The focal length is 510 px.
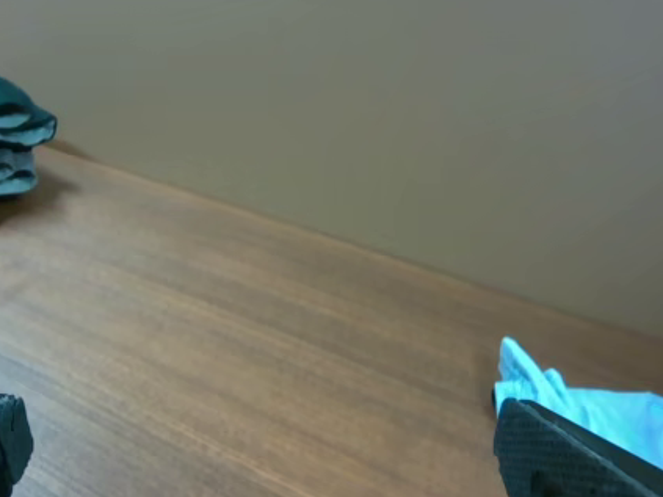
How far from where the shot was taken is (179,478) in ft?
0.963

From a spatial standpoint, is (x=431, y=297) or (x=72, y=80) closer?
(x=431, y=297)

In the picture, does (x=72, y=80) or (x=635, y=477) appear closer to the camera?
(x=635, y=477)

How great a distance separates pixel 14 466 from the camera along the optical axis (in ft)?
0.283

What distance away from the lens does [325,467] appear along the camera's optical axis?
1.082ft

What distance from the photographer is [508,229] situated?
0.592 m

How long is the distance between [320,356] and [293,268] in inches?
5.84

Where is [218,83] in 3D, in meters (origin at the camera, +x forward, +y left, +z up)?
(0.620, 0.142, 0.207)

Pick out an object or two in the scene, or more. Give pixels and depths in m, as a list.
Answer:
- plain beige wall (394, 97): 0.569 m

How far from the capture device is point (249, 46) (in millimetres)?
590

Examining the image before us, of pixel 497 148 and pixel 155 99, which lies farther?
pixel 155 99

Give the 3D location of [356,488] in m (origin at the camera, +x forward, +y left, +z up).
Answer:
(0.321, -0.014, -0.148)

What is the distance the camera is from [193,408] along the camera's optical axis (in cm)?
34.5

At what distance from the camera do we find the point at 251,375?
0.389 meters

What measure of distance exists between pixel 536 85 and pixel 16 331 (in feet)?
1.719

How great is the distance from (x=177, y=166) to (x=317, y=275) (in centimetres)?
27.3

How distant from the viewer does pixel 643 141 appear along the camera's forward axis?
52.4cm

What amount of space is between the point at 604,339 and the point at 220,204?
470 mm
